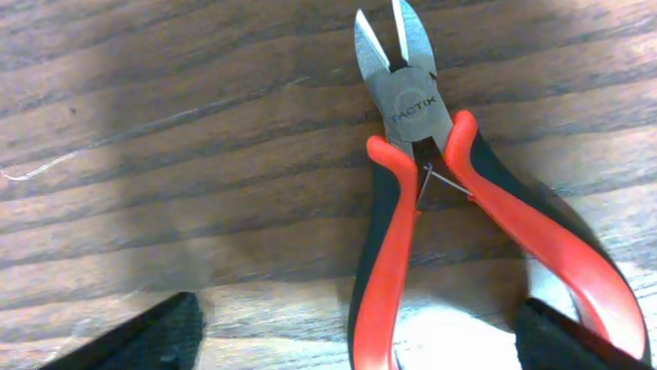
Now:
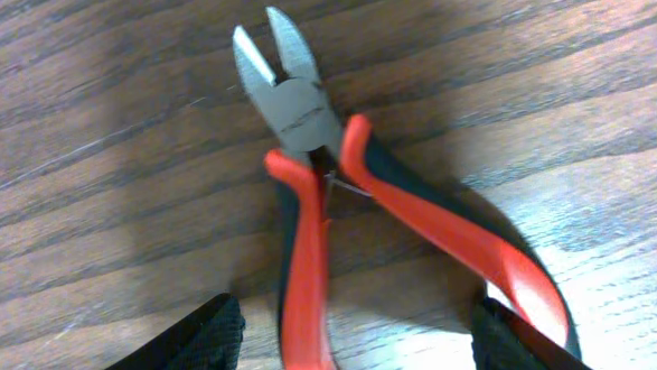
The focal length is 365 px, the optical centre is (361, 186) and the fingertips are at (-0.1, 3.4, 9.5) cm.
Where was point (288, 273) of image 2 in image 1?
[375, 257]
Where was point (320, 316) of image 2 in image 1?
[398, 306]
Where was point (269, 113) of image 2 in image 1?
[381, 99]
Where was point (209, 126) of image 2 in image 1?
[308, 106]
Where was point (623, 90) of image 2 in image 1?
out of view
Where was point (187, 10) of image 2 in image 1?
out of view
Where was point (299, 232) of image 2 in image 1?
[394, 219]
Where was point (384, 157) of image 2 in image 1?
[486, 155]
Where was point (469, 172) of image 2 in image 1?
[560, 179]
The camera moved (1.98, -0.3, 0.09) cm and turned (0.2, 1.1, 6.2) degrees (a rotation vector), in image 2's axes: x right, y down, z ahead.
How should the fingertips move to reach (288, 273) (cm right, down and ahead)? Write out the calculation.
In image 1: (375, 257)
Lens distortion: small
Corrected for the turn = (375, 257) rotated by (-0.2, -1.1, -6.2) degrees = (376, 257)
Disparity in x = 376 - 288 = 88 px
Pixels from centre = 376 - 361 = 15 px
Depth = (focal length * move right - pixels from centre * move ahead) / disparity = (365 * 1.98 - 15 * 0.09) / 88 = (722.7 - 1.35) / 88 = 721.35 / 88 = 8.2 cm
Right of the camera = (x - centre x) * depth / focal length = (288 - 361) * 8.2 / 365 = -1.6 cm
Down from the camera = (y - centre y) * depth / focal length = (273 - 186) * 8.2 / 365 = 2.0 cm
From the fingertips = (right, down, depth) - fingertips = (-1.6, 2.0, 8.2) - (-0.1, 3.4, 9.5) = (-1.5, -1.4, -1.3) cm
Would the fingertips close on that exact spot? no
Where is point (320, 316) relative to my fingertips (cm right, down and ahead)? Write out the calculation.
In image 1: (398, 306)
Lens distortion: small
Corrected for the turn = (398, 306) rotated by (-0.2, -1.1, -6.2) degrees = (404, 303)
Disparity in x = 404 - 320 = 84 px
Pixels from centre = 404 - 361 = 43 px
Depth = (focal length * move right - pixels from centre * move ahead) / disparity = (365 * 1.98 - 43 * 0.09) / 84 = (722.7 - 3.87) / 84 = 718.83 / 84 = 8.6 cm
Right of the camera = (x - centre x) * depth / focal length = (320 - 361) * 8.6 / 365 = -1.0 cm
Down from the camera = (y - centre y) * depth / focal length = (316 - 186) * 8.6 / 365 = 3.1 cm
From the fingertips = (right, down, depth) - fingertips = (-1.0, 3.1, 8.6) - (-0.1, 3.4, 9.5) = (-0.9, -0.3, -0.9) cm
Would the fingertips close on that exact spot? yes
